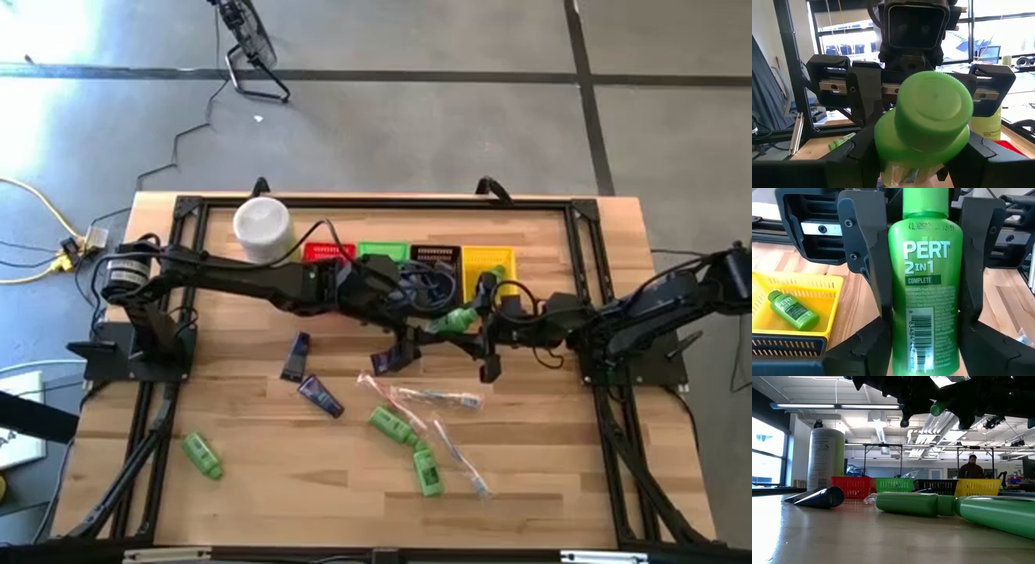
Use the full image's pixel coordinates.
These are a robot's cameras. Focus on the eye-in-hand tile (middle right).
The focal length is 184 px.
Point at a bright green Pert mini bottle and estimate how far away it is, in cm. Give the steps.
Position in the image: (924, 295)
Opposite edges: (893, 285), (959, 285)
Apparent size = 959 − 893 = 66 px
Real size ≈ 3.1 cm
Distance from the camera = focal length × real size ÷ apparent size = 184 × 3.1 ÷ 66 = 8.6 cm
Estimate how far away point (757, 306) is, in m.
0.308
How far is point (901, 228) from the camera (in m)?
0.078
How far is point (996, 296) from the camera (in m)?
0.429
